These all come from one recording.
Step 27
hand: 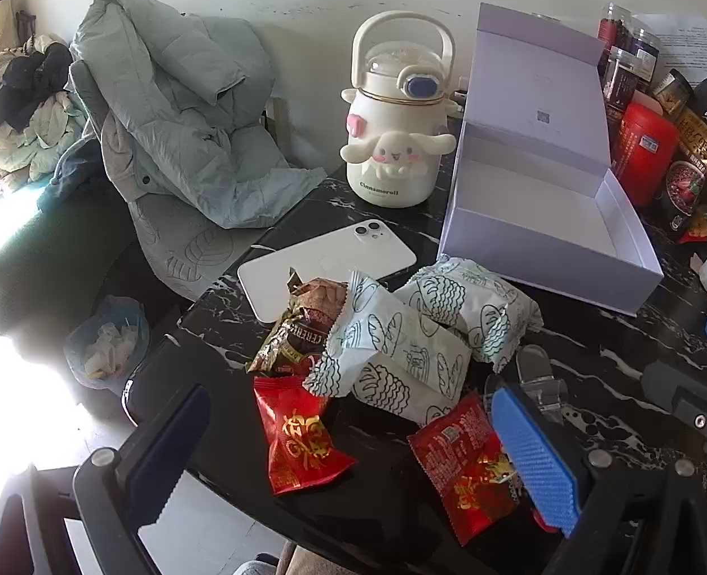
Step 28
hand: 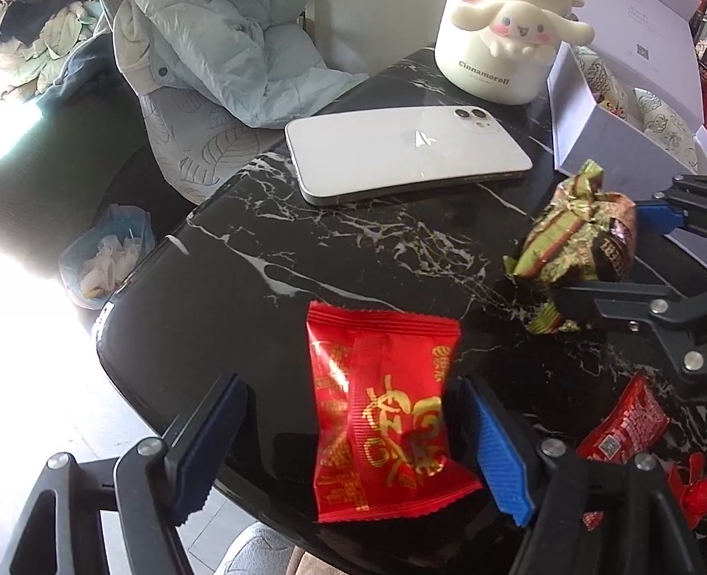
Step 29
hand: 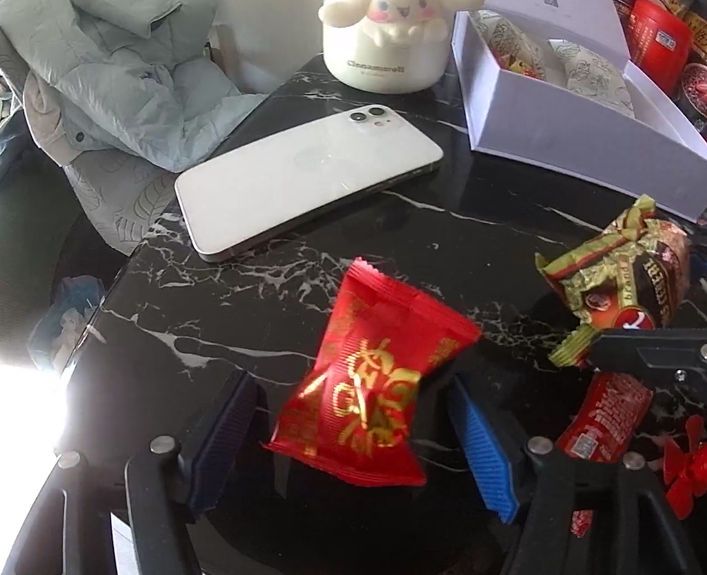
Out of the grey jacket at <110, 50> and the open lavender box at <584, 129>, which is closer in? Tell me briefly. The open lavender box is closer to the camera.
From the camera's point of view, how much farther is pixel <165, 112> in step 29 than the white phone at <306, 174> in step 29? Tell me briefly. Around 34.5 centimetres deeper.
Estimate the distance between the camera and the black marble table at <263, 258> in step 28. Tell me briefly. Depth: 15.2 centimetres.
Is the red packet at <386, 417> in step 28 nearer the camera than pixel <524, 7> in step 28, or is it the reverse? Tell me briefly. The red packet at <386, 417> in step 28 is nearer.
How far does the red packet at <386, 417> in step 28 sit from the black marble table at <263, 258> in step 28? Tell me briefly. They're about 9.1 centimetres apart.
